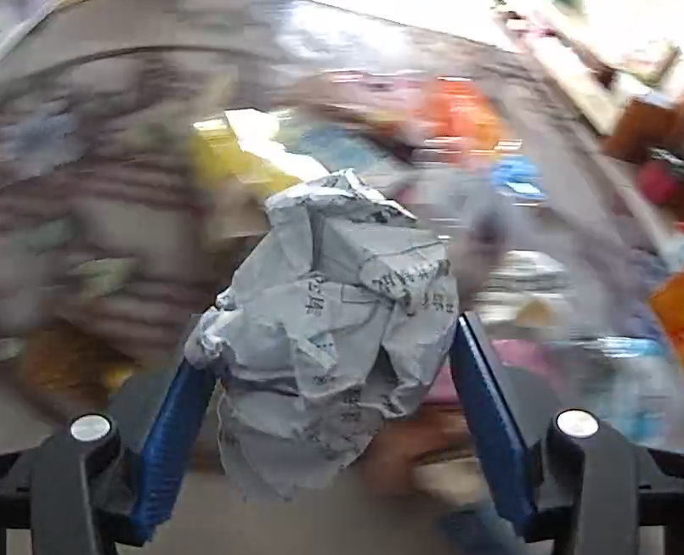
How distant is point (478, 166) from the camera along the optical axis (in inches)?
14.63

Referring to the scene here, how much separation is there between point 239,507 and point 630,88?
2865 millimetres

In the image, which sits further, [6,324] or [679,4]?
[679,4]

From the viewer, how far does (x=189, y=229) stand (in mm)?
330

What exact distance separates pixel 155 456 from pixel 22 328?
0.726ft

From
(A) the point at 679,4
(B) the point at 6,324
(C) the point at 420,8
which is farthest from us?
(C) the point at 420,8

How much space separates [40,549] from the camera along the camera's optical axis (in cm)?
5.1

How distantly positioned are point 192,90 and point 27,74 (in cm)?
15.8

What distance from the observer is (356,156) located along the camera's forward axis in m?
0.372

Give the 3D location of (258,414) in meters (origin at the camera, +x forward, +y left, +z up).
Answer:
(0.107, 0.017, -0.029)

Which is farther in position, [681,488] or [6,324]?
[6,324]

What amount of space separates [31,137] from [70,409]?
0.224 m

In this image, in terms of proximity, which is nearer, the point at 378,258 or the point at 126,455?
the point at 126,455

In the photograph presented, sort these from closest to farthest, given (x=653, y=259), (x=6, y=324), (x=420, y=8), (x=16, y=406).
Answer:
(x=16, y=406)
(x=6, y=324)
(x=653, y=259)
(x=420, y=8)

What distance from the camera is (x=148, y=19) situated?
0.507 m

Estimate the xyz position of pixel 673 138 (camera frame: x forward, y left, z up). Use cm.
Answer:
(235.7, -180.7, 68.2)

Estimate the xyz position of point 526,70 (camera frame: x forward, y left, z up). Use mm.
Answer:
(746, -296, 321)

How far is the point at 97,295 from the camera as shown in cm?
27.6

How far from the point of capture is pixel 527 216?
1.499ft

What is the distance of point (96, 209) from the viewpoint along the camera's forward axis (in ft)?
1.035

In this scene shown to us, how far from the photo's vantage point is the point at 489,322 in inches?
11.46

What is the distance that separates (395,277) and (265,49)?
1.643 feet
